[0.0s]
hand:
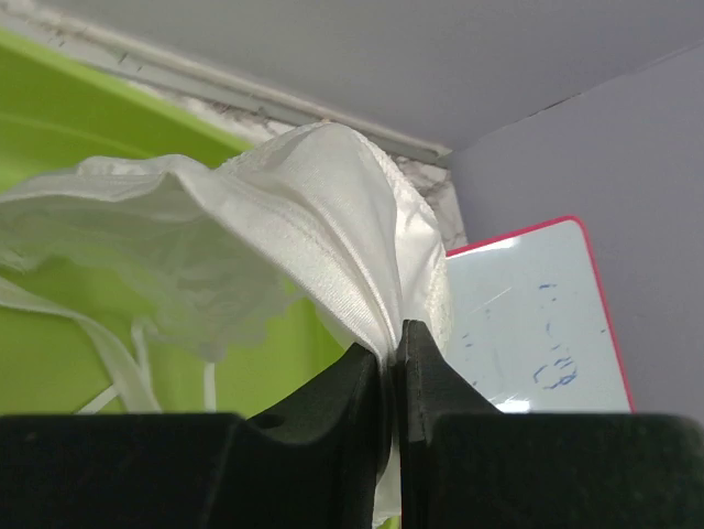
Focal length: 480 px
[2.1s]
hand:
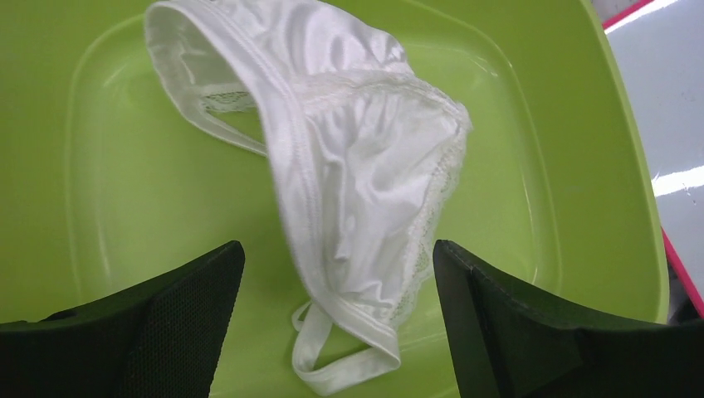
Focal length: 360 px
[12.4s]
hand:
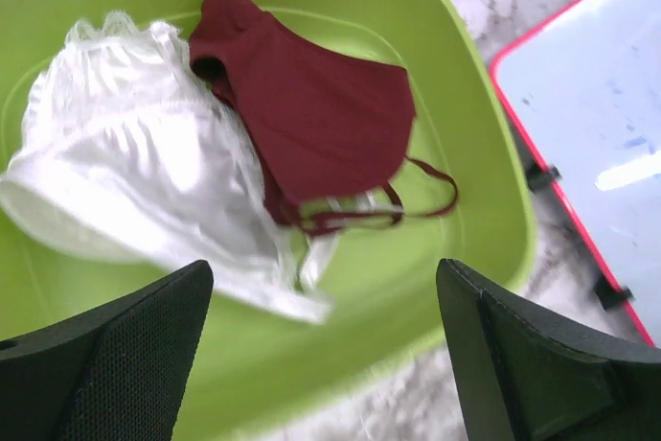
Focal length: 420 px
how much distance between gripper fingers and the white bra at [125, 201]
12.4 cm
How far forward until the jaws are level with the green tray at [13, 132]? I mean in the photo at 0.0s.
13.5 cm
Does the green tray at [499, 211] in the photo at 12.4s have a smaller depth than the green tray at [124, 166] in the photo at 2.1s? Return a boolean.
false
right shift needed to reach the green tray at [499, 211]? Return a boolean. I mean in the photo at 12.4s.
true
